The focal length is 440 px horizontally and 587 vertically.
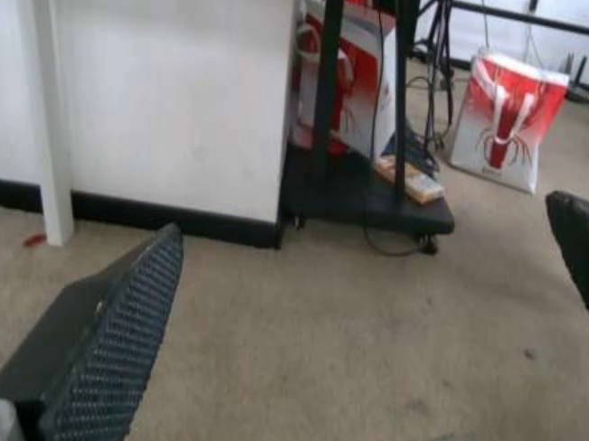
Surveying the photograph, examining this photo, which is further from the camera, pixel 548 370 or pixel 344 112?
pixel 344 112

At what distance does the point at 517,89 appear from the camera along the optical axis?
4.306 feet

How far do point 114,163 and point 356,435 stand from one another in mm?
625

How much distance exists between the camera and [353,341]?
795 millimetres

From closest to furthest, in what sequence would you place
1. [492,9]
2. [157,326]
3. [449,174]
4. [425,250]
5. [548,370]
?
[157,326] < [548,370] < [425,250] < [449,174] < [492,9]

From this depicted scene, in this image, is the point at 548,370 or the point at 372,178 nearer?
the point at 548,370

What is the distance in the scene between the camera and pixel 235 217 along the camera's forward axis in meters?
0.961

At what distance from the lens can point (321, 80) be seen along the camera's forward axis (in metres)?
0.959

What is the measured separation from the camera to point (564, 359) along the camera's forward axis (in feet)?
2.703

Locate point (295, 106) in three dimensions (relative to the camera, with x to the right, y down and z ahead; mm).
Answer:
(6, -218, 1122)

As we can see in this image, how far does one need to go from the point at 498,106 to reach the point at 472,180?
197 millimetres

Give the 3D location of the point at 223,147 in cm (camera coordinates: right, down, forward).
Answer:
(-14.2, -11.0, 90.5)

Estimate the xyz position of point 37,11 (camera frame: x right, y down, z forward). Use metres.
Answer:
(-0.419, -0.258, 0.736)

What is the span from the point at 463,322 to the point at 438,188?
0.964 ft

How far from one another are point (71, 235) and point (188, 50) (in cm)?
37.5

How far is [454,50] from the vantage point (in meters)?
2.762

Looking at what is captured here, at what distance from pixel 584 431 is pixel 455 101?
5.604ft

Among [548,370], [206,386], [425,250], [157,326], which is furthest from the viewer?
[425,250]

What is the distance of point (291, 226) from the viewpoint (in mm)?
1049

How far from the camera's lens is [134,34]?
2.720ft

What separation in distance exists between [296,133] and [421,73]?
1.559 meters

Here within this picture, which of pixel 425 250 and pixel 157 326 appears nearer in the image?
pixel 157 326

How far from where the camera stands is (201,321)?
78.8 cm
